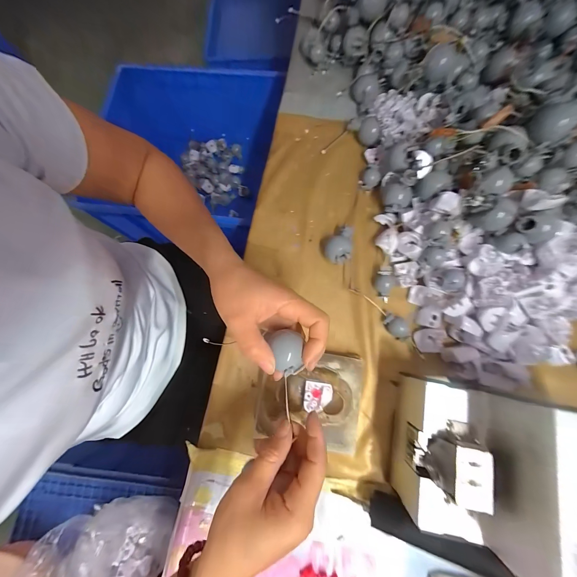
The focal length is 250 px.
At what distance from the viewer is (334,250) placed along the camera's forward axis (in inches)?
13.01

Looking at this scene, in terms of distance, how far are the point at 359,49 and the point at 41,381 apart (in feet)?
1.830

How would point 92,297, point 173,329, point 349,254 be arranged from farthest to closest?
point 173,329 > point 349,254 > point 92,297

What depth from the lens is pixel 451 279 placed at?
0.959 feet

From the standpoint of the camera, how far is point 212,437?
312 mm

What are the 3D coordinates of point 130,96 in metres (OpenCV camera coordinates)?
(-0.505, -0.612, 0.812)

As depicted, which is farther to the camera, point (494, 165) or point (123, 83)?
point (123, 83)

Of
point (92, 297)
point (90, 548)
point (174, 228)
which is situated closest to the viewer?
point (92, 297)

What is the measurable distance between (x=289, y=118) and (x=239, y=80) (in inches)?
14.92

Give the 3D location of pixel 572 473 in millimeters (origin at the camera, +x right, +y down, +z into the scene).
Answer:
(189, 123, 169)

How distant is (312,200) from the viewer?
1.218 ft

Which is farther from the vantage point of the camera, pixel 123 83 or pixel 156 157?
pixel 123 83

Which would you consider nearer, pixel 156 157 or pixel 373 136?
pixel 156 157

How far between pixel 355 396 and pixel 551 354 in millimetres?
250

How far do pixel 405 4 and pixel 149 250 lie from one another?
511 millimetres

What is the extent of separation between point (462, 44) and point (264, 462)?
55.1 centimetres

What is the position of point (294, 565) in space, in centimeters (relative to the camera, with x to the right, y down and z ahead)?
(0.7, 30.4, 28.0)

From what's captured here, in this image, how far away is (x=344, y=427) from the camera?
286 mm

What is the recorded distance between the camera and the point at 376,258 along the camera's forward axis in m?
0.357

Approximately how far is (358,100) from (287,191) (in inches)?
7.36

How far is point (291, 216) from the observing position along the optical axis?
36.6 centimetres

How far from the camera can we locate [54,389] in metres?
0.184

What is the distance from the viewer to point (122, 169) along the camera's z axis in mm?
266
